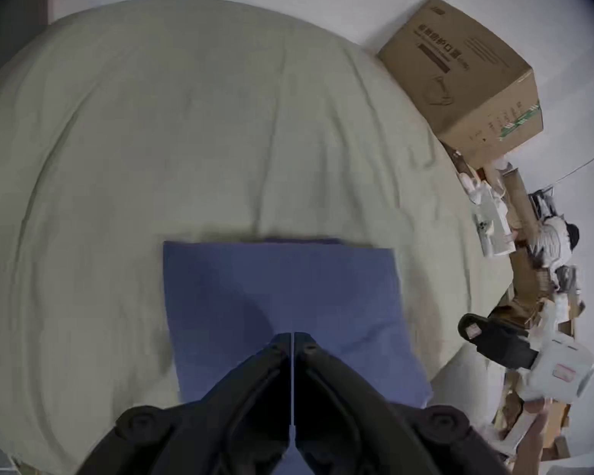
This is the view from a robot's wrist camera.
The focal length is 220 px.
<question>Checking: how far is the surface at (315, 73) from my camera right now? No need to be exact.</question>
<answer>14 in</answer>
<question>Estimate the camera's range to the surface at (323, 224). No need to be exact.</question>
<answer>9 in</answer>
<question>depth from camera for the surface at (197, 156)
No need to be exact.</question>
<answer>7 in</answer>
<question>The surface at (441, 250) — depth? No need to be exact.</question>
<answer>13 in</answer>
<question>How far off is the surface at (441, 250) from the surface at (201, 65)? No need to be exact.</question>
<answer>20 in</answer>
<question>The surface at (428, 317) or the surface at (179, 282): which one is nearer the camera?</question>
<answer>the surface at (179, 282)</answer>
<question>How far is the surface at (201, 65) from where the picture was taken? No need to be exact.</question>
<answer>9 in</answer>
<question>How distant is the surface at (315, 73) from the surface at (323, 224)? No need to be exact.</question>
<answer>14 in</answer>
